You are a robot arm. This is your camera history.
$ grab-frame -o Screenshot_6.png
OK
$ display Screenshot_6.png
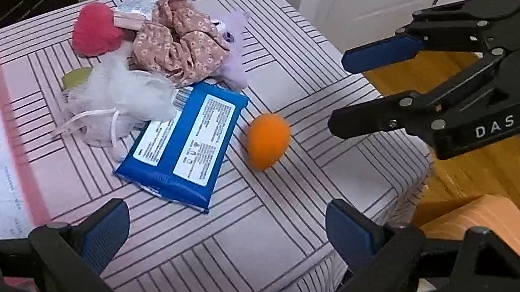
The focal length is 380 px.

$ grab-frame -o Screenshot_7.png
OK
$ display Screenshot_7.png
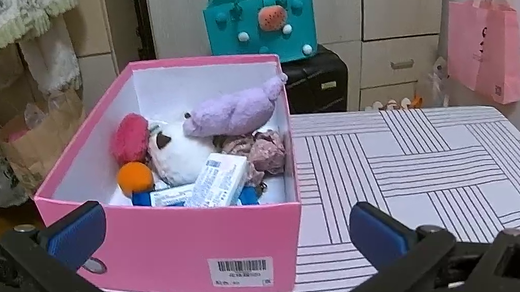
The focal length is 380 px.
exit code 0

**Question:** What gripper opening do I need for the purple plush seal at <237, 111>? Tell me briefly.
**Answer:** Probably around 4.9 cm.

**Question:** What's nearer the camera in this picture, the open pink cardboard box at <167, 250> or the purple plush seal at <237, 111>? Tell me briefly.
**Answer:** Going with the open pink cardboard box.

